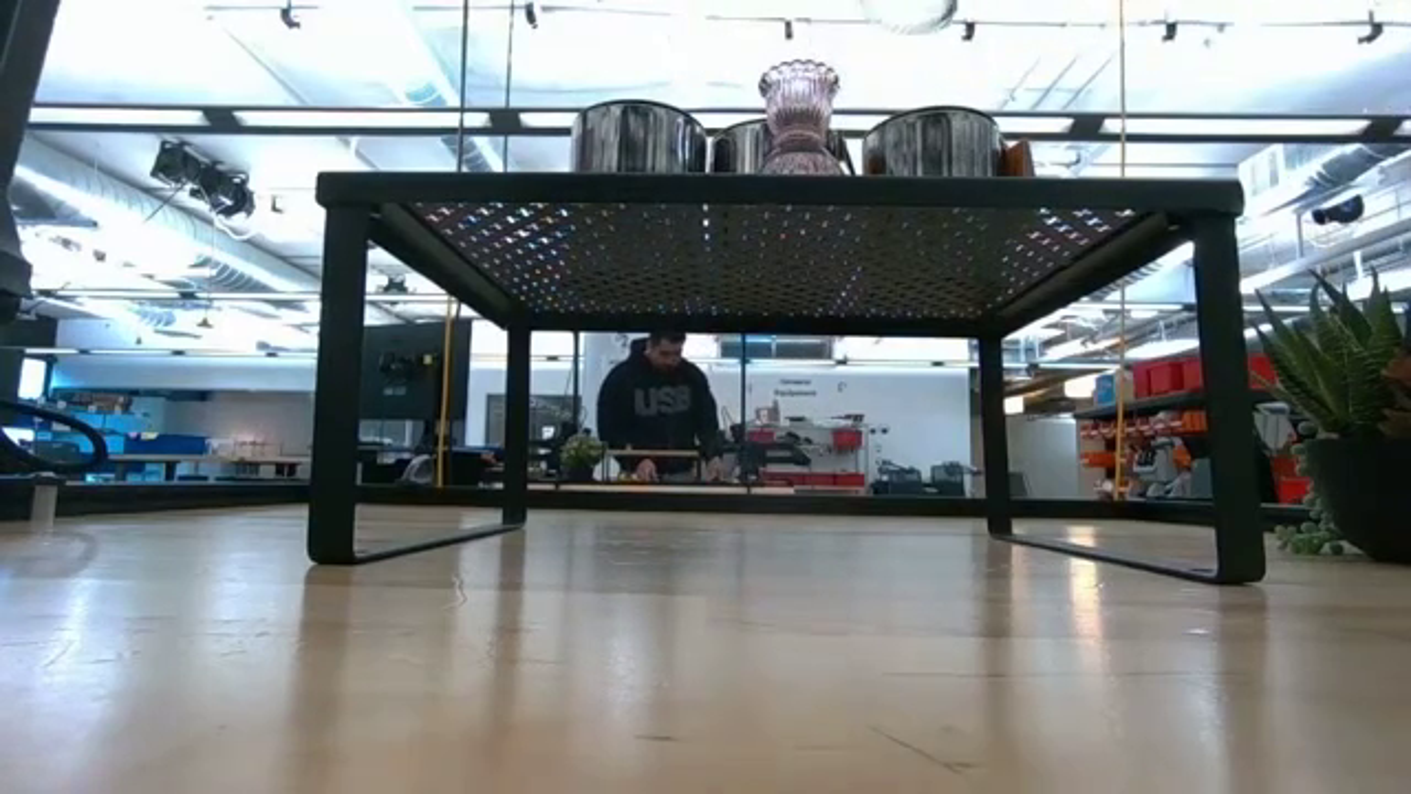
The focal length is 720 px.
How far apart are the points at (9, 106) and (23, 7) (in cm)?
5.5
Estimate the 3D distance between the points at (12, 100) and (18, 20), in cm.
4.3
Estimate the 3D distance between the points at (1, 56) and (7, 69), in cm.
0.7
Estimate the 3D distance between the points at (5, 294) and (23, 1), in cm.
16.3
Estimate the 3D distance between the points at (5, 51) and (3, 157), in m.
0.057
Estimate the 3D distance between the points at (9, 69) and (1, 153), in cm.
4.6
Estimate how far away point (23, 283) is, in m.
0.424
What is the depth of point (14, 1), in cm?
39.6
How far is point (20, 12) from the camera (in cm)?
40.0
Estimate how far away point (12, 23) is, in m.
0.396
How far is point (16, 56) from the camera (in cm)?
40.3
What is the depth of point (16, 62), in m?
0.404
